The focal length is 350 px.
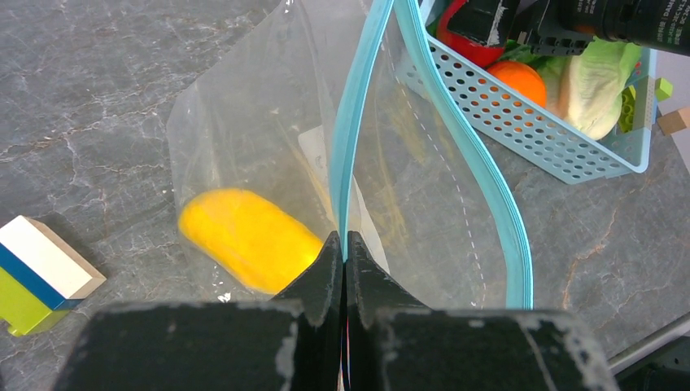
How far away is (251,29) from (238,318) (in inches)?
15.16

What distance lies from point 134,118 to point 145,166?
4.5cm

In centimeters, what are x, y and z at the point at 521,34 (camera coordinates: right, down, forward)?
(14.2, -13.5, 29.0)

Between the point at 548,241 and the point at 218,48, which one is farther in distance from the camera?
the point at 548,241

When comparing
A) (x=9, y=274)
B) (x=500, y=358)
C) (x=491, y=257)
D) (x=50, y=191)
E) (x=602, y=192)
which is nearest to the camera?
(x=500, y=358)

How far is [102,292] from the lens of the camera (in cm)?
26.5

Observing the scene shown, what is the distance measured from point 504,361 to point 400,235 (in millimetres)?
325

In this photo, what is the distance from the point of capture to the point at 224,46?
1.137ft

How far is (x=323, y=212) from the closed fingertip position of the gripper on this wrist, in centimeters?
15.1

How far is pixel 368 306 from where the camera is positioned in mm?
76

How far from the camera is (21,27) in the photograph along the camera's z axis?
11.56 inches

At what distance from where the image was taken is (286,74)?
32.7 cm

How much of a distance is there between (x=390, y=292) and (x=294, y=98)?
0.27 metres

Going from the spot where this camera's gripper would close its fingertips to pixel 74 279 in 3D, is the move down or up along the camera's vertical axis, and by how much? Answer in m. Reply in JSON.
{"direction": "down", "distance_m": 0.038}

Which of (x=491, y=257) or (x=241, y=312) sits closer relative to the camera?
(x=241, y=312)

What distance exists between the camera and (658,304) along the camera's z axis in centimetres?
44.5

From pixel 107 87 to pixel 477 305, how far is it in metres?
0.40

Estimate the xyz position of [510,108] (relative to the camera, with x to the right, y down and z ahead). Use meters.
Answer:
(0.165, -0.091, 0.362)

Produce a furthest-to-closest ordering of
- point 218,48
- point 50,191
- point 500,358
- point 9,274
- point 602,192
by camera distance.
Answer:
point 602,192, point 218,48, point 50,191, point 9,274, point 500,358

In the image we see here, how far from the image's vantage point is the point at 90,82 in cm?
30.0

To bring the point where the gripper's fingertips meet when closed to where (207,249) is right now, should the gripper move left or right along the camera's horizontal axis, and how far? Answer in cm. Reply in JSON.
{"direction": "left", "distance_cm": 11.0}

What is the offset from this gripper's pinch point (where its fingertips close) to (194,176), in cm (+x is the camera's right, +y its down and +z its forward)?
(-13.3, -3.6, 15.4)

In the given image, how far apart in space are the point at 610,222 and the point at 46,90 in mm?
626

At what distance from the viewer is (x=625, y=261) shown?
44.6cm

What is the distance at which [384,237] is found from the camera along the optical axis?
344mm

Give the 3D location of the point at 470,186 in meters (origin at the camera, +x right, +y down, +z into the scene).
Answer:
(0.130, -0.011, 0.380)

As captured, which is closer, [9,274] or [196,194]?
[9,274]
